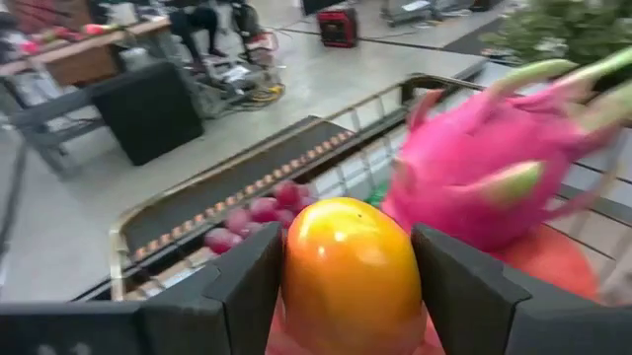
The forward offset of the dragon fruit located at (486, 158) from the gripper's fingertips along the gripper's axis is 61 mm.
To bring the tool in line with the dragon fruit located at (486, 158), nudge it right.
